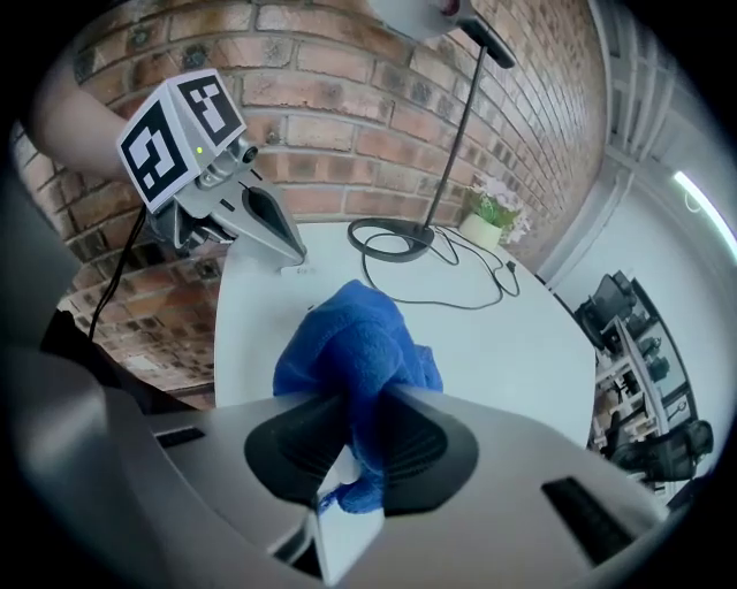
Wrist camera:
Q: Say which is nearer to the lens: the spot at pixel column 412, row 448 or the blue cloth @ column 351, row 339.
A: That's the spot at pixel column 412, row 448.
Q: Tell me which of the spot at pixel column 244, row 300 and the spot at pixel column 309, row 230 sits nearer to the lens.
A: I'd say the spot at pixel column 244, row 300.
Q: Work out how far the spot at pixel column 415, row 308 is from the camera's viewpoint.
A: Close to 0.222 m.
Q: Estimate the distance from the camera to the spot at pixel column 443, row 150.
A: 0.313 m.
